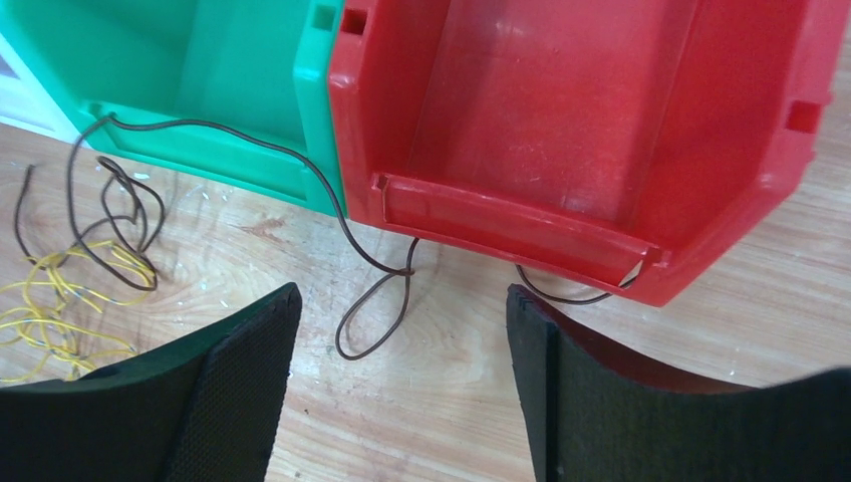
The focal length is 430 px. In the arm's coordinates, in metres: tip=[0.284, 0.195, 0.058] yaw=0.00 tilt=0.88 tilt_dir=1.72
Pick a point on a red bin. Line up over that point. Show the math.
Red bin: pixel (577, 136)
Spot straight below the gripper: (427, 281)
Offset right in the image ≈ 0.065 m
Offset up in the image ≈ 0.062 m
Image right, in the arm's axes = (cos(yaw), sin(yaw)) = (cos(0.00), sin(0.00)) = (1.000, 0.000)
Image up, in the arm's axes = (-sin(yaw), cos(yaw)) = (0.000, 1.000)
Move = offset right × image right + offset up × image up = 0.065 × (1.000, 0.000) + 0.062 × (0.000, 1.000) = (0.065, 0.062) m
New position = tip + move = (0.284, 0.195) + (0.065, 0.062) = (0.349, 0.257) m
Length of the move = √(0.065² + 0.062²) = 0.090 m
Lined up before moving (within 0.02 m)? 0.090 ≥ 0.02, so no
